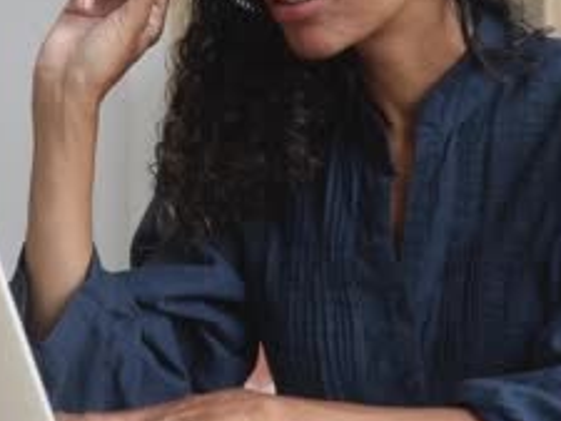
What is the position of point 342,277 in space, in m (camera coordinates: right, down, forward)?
(0.05, 0.05, 1.53)

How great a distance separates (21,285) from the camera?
60.3 inches

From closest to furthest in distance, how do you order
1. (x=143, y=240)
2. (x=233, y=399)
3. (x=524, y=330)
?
1. (x=233, y=399)
2. (x=524, y=330)
3. (x=143, y=240)

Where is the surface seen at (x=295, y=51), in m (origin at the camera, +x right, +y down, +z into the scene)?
(0.01, -0.13, 1.55)

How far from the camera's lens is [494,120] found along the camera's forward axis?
152 cm

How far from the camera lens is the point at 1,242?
4.03 m

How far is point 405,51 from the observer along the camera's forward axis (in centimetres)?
158

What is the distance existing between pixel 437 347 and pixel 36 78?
0.40 meters

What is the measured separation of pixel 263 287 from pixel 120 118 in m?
2.33

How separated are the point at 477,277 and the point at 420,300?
5cm

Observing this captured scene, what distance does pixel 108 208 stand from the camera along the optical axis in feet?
12.7

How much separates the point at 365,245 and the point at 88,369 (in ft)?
0.78

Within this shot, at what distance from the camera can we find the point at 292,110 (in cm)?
164

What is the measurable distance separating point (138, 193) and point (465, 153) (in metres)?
2.37

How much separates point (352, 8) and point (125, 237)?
2.39m

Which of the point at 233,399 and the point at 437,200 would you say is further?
the point at 437,200

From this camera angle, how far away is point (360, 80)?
5.33 feet

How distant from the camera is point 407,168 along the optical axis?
1.57 meters

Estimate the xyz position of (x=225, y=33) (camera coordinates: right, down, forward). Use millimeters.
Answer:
(-49, -158, 1732)

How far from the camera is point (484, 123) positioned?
1524 mm

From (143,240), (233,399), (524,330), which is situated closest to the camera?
(233,399)

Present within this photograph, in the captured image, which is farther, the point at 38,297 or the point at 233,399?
the point at 38,297
